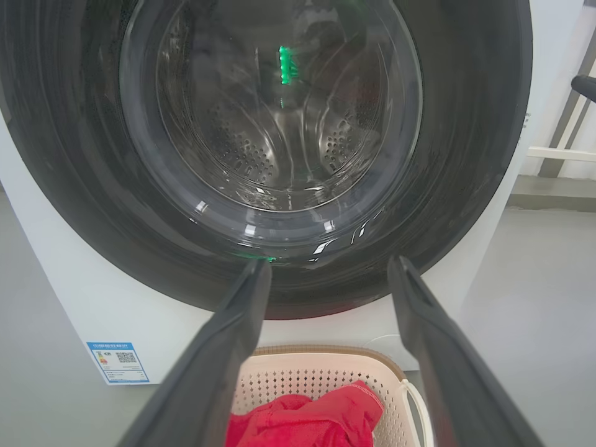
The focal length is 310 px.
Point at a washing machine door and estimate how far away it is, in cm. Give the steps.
Location: (459, 156)
Edge pixels: (22, 159), (510, 159)
Apparent span = 510 - 22 = 488 px
True span ≈ 46.5 cm
Depth = focal length * true span / apparent span = 310 * 46.5 / 488 = 29.5 cm
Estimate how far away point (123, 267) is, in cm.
33.6
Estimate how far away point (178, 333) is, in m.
0.439
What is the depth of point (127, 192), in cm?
30.8
